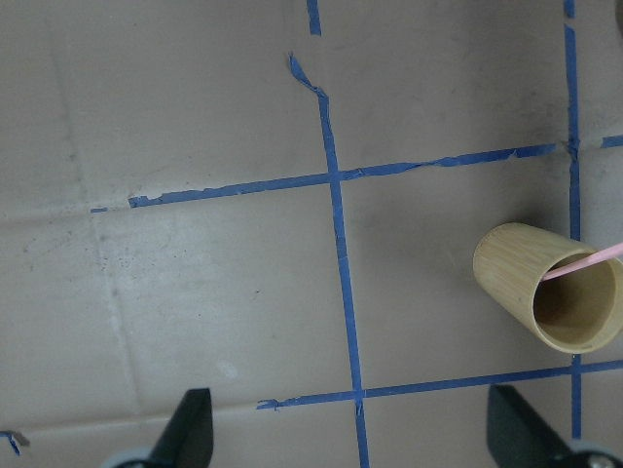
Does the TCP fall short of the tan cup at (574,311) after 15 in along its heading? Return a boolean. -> false
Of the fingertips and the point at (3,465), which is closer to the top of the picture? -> the fingertips
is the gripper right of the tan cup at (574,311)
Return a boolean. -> false
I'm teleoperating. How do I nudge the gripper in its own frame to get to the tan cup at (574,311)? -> right 8.5 in, down 1.2 in and forward 9.0 in
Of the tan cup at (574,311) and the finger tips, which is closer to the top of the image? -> the tan cup at (574,311)
